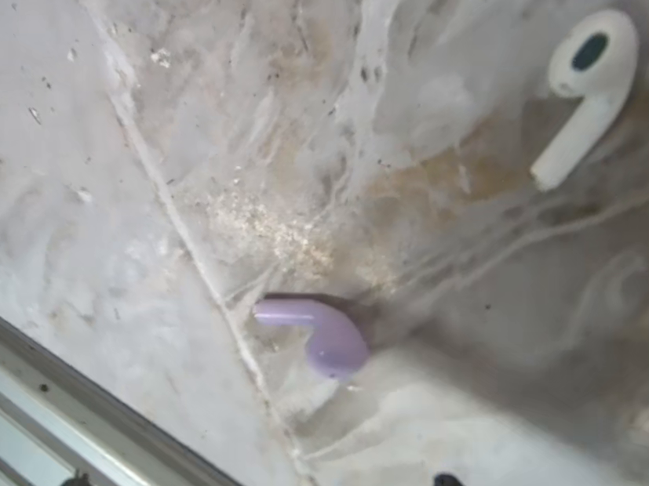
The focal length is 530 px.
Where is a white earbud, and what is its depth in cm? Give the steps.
Pixel: (582, 89)
Edge pixels: (574, 169), (602, 9)
Span in the image = sqrt((602 - 574)**2 + (169 - 9)**2) = 162 px
Physical span ~ 2.9 cm
Depth = focal length * physical span / span in the image = 530 * 2.9 / 162 = 9.5 cm
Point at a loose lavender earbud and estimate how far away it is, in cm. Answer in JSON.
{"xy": [321, 338], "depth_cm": 13.7}
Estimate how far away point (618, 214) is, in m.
0.106
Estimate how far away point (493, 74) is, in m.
0.112
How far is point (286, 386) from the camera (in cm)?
15.1
